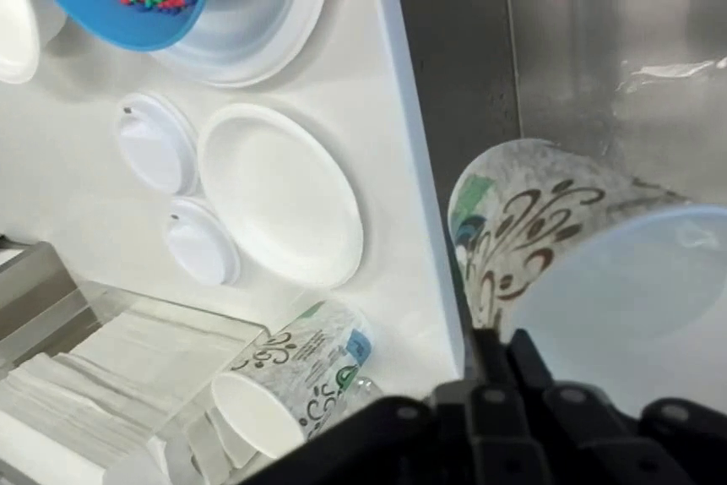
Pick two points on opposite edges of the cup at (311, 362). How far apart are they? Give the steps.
Real size ≈ 13.0 cm
Edge pixels: (236, 432), (362, 317)
Size in pixels = √((362 − 236)² + (432 − 317)²) = 171 px
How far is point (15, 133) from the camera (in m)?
0.625
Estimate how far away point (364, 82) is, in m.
0.361
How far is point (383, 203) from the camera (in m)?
0.410
